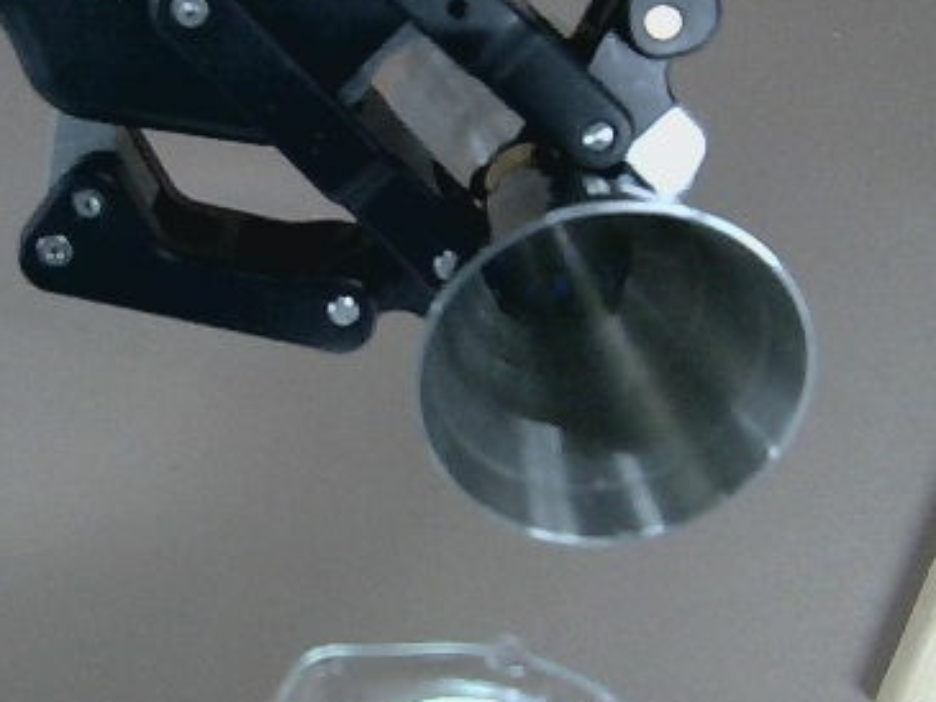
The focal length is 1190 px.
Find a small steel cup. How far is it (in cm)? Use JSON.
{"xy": [616, 370], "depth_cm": 17.8}
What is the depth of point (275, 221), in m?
0.211
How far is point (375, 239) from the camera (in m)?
0.198
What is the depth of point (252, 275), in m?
0.198
